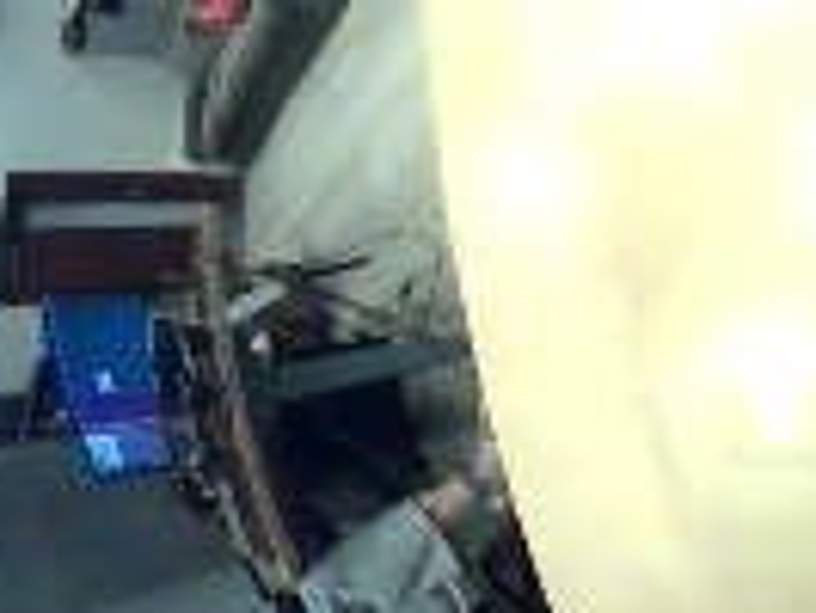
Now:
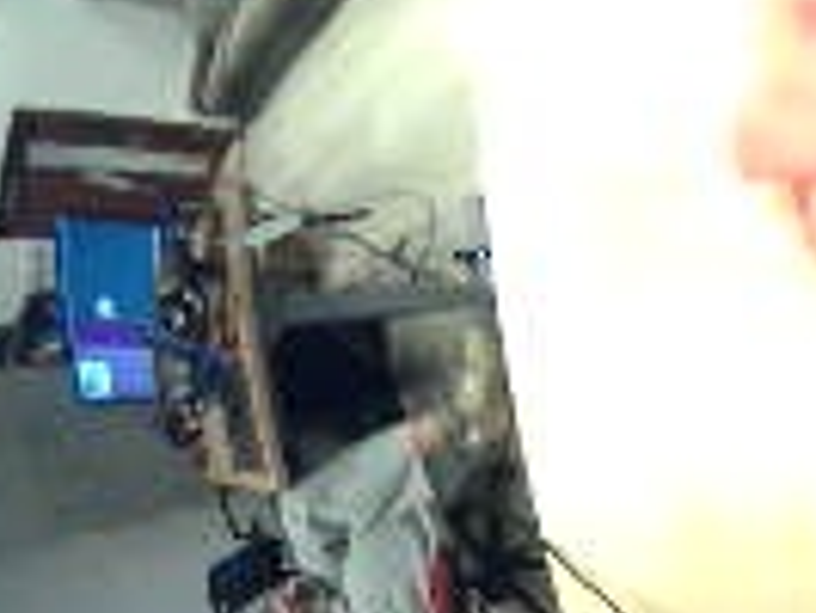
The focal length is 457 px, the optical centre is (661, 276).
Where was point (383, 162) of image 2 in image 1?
[382, 202]
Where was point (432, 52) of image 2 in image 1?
[421, 81]
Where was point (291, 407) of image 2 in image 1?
[308, 466]
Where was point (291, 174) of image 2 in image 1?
[291, 221]
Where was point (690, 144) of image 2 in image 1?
[742, 222]
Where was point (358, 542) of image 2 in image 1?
out of view
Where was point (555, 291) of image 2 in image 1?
[563, 425]
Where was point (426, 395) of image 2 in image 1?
[446, 446]
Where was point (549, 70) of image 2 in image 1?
[523, 114]
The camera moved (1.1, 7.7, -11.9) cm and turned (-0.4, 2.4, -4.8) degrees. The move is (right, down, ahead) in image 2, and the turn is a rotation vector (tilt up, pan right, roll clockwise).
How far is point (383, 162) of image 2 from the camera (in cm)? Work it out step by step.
Match in image 1: (382, 202)
Lens distortion: too large to triangulate
Depth by eye ≈ 175.5 cm
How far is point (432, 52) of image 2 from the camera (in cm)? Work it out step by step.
Match in image 1: (421, 81)
Lens distortion: too large to triangulate
Depth by eye ≈ 161.5 cm
